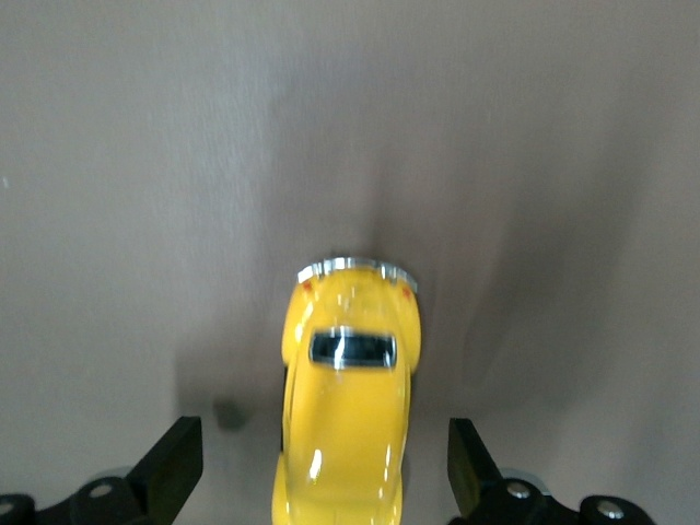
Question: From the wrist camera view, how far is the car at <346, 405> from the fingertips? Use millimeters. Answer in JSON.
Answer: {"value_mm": 43}

